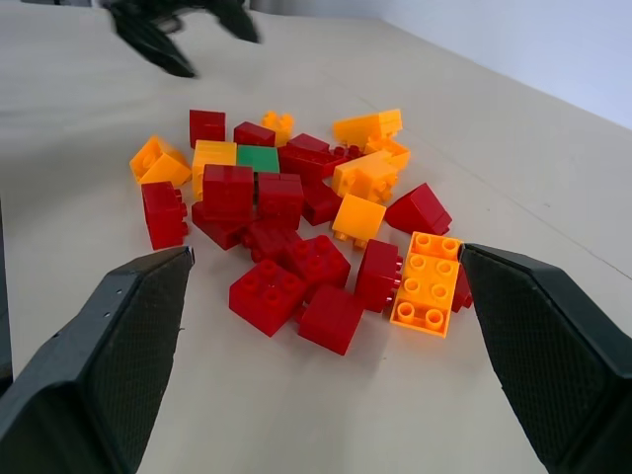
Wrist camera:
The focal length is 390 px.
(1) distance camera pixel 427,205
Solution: 29.9 centimeters
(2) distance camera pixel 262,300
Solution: 21.1 centimeters
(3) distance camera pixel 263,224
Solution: 26.4 centimeters
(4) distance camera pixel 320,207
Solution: 28.9 centimeters
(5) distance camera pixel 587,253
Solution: 32.3 centimeters
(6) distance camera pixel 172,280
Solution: 8.7 centimeters
